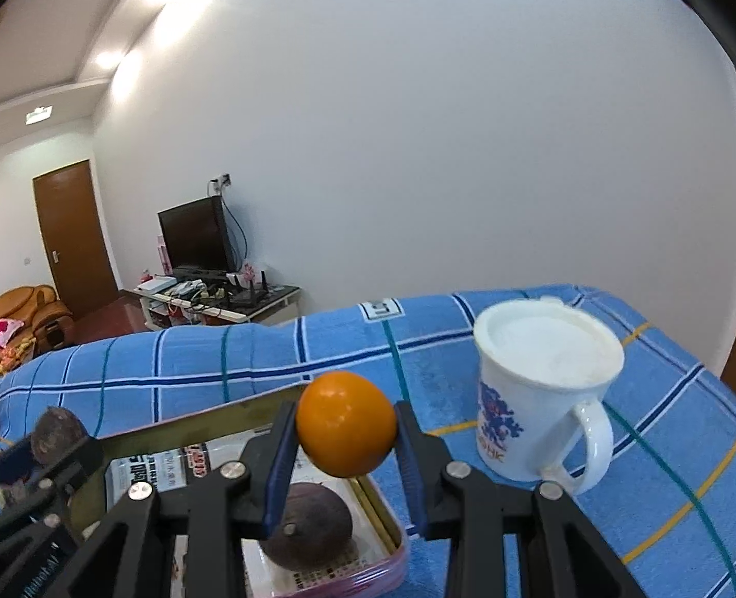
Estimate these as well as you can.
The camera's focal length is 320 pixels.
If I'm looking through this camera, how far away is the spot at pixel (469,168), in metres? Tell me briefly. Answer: In camera coordinates, the spot at pixel (469,168) has a depth of 0.960 m.
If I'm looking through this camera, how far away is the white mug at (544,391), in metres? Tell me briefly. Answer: In camera coordinates, the white mug at (544,391) has a depth of 0.132 m.
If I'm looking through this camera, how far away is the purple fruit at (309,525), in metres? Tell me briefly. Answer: In camera coordinates, the purple fruit at (309,525) has a depth of 0.112 m.
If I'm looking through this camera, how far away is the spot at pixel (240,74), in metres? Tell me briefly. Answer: In camera coordinates, the spot at pixel (240,74) has a depth of 1.251 m.
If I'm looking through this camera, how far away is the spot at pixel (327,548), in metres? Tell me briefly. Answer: In camera coordinates, the spot at pixel (327,548) has a depth of 0.112 m.
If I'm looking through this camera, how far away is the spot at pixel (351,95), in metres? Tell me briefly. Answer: In camera coordinates, the spot at pixel (351,95) has a depth of 1.058 m.
